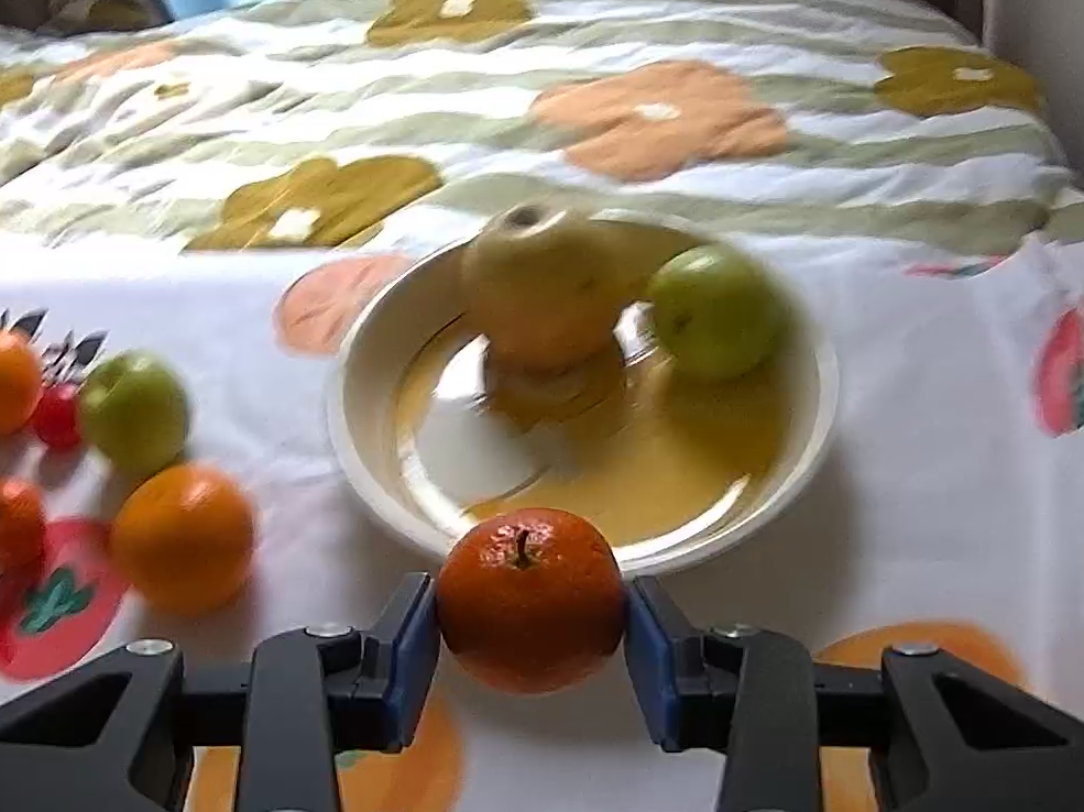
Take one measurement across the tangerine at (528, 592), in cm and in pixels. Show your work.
Physical size ≈ 3.0 cm
Edge pixels: (512, 510), (548, 690)
Size in pixels = sqrt((548 - 512)^2 + (690 - 510)^2) = 184 px
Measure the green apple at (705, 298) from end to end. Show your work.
Physical size ≈ 5.4 cm
Edge pixels: (679, 256), (750, 370)
Size in pixels = sqrt((750 - 679)^2 + (370 - 256)^2) = 134 px
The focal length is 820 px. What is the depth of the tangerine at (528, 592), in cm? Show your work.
Depth = focal length * physical size / size in pixels = 820 * 3.0 / 184 = 13.4 cm
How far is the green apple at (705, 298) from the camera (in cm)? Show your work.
Depth = focal length * physical size / size in pixels = 820 * 5.4 / 134 = 33.0 cm
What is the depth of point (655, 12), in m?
1.055
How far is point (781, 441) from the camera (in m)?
0.307
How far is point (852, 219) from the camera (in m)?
0.711
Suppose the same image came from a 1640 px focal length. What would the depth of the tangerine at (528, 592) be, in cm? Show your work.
Depth = focal length * physical size / size in pixels = 1640 * 3.0 / 184 = 26.7 cm
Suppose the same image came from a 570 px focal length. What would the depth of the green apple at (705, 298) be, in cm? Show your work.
Depth = focal length * physical size / size in pixels = 570 * 5.4 / 134 = 23.0 cm
